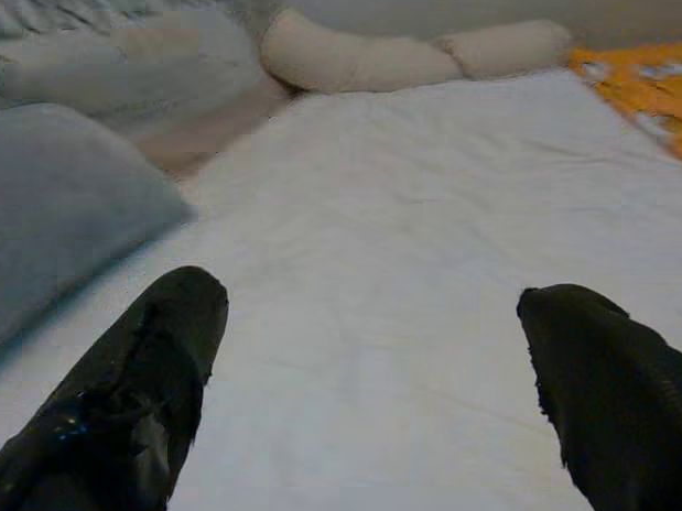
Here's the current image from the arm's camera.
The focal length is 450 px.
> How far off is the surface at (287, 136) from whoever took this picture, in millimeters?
Approx. 886mm.
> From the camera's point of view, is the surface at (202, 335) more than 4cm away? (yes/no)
Yes.
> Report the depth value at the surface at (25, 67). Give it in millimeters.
Approx. 561mm.
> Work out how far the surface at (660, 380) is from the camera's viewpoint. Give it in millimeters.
Approx. 62mm.
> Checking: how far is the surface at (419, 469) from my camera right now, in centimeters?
Approx. 27.2cm.
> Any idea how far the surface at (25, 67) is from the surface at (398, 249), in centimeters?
Approx. 52.5cm.
